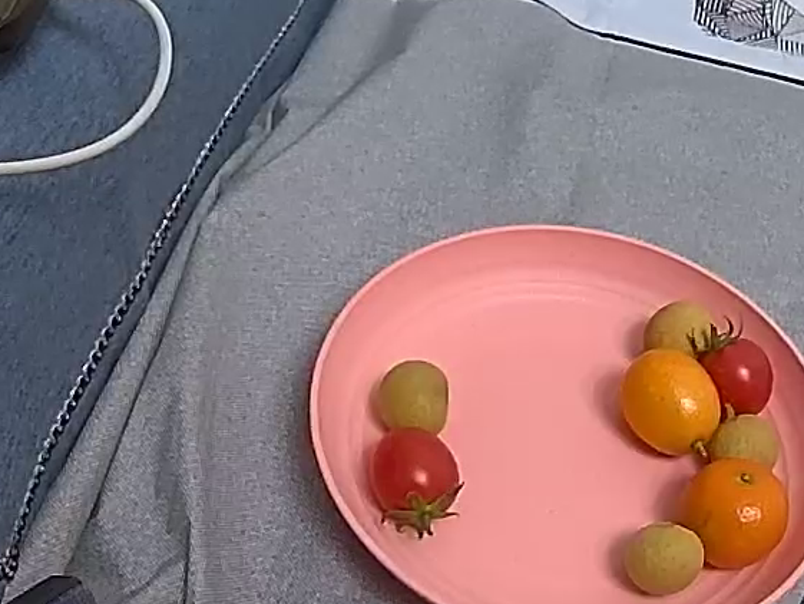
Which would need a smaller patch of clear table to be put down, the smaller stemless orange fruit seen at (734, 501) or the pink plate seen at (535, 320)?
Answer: the smaller stemless orange fruit
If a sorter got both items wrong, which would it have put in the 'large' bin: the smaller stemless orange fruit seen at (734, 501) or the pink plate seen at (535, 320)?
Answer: the smaller stemless orange fruit
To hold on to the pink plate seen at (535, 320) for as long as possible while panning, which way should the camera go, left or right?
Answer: right
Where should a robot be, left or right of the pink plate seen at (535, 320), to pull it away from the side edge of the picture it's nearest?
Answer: left
